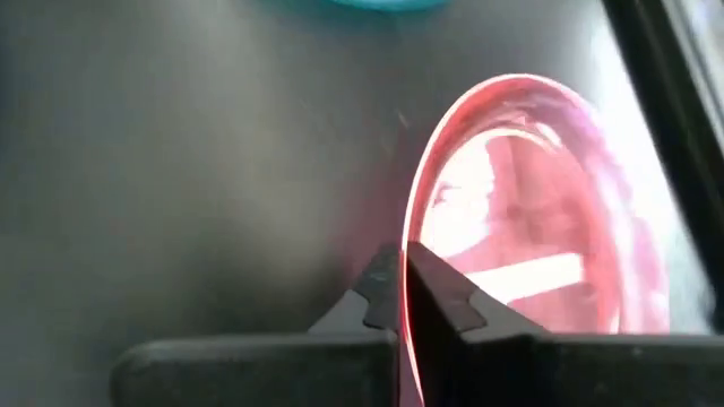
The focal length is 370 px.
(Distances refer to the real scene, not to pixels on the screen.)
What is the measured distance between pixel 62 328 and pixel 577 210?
20.9 cm

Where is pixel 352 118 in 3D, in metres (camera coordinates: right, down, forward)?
(-0.004, -0.037, 0.159)

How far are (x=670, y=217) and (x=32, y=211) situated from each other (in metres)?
0.309

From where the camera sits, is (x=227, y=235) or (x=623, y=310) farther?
(x=623, y=310)

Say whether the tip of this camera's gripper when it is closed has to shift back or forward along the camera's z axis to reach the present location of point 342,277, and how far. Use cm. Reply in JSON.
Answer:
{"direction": "forward", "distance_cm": 3.6}

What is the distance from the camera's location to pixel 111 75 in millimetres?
128

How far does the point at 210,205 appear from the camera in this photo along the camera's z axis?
13.3 centimetres

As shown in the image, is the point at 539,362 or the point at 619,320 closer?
the point at 539,362

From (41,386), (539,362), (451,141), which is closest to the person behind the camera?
(539,362)

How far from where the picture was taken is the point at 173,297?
12.3 centimetres

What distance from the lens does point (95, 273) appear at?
117mm

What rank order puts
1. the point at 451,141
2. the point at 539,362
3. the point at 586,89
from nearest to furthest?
the point at 539,362 → the point at 451,141 → the point at 586,89

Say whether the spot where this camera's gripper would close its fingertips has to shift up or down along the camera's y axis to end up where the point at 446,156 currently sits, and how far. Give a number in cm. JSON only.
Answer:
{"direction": "up", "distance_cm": 3.8}

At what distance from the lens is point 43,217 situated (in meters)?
0.114

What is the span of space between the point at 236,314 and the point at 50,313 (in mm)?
54

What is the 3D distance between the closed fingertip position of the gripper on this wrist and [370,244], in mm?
43

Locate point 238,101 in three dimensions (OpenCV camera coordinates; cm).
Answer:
(-4.9, -4.0, 14.3)

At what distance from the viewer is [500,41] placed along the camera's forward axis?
0.199 metres

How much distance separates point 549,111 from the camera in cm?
16.5

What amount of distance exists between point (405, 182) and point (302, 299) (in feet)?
0.217

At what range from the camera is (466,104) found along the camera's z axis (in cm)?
14.4

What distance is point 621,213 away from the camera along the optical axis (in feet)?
0.592

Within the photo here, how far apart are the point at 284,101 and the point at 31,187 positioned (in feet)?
0.290

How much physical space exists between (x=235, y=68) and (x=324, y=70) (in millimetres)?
36

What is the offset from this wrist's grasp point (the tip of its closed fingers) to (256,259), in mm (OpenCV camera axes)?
(-50, 2, 26)

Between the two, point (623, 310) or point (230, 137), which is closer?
point (230, 137)

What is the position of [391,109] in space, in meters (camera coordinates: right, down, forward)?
(0.013, -0.043, 0.166)
